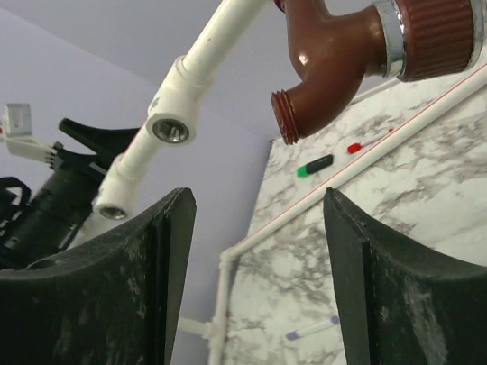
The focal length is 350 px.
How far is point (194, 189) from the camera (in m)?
0.934
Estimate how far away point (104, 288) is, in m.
0.070
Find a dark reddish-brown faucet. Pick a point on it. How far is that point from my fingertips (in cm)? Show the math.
Where the fingertips would meet: pixel (257, 197), depth ≈ 14.9 cm
Dark reddish-brown faucet: pixel (424, 31), depth ≈ 11.8 cm
Forward = object depth - fingertip depth = 11.8 - 14.9 = -3.1 cm
Right of the fingertips ≈ 5.7 cm
Down from the fingertips ≈ -5.9 cm
Distance = √(forward² + right² + down²) = √((-3.1)² + 5.7² + (-5.9)²) = 8.8 cm
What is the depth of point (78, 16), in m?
0.744
